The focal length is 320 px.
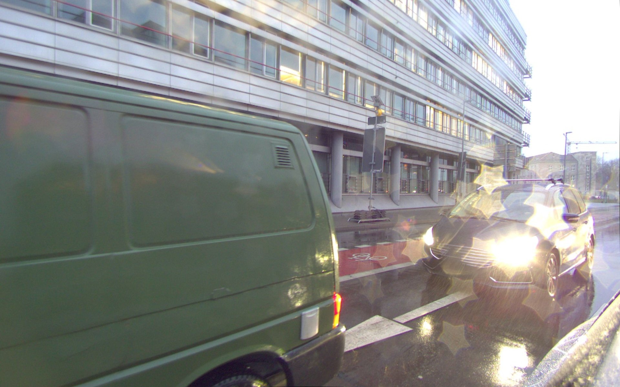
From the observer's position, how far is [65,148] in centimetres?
106

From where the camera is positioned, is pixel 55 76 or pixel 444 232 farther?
pixel 444 232

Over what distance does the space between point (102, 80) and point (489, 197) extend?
7364 mm

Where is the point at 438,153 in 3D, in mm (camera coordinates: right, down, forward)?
(10392, -2738, 25135)

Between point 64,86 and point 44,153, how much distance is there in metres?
0.29

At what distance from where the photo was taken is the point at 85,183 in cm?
105

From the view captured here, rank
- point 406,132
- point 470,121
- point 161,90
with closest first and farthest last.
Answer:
point 161,90, point 406,132, point 470,121

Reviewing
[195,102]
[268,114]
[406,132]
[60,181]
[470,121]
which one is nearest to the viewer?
[60,181]

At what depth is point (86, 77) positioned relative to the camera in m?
1.27

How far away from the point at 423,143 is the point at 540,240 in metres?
19.1

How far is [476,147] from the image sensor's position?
1164 inches

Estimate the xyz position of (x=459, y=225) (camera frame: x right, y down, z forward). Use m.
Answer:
(2.47, 0.56, 5.18)

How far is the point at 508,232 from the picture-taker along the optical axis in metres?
4.65

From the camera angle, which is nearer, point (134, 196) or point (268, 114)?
point (134, 196)

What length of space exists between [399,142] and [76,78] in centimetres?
2113

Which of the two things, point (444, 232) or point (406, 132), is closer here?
point (444, 232)

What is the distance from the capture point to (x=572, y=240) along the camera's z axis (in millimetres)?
5248

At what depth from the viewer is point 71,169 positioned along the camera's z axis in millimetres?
1045

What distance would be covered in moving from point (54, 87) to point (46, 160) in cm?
31

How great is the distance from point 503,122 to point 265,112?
40674 millimetres

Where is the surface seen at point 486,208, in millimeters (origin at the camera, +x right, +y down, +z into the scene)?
(3880, 377, 6881)

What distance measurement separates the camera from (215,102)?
1.60 metres

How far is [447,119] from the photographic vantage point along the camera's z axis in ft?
82.1
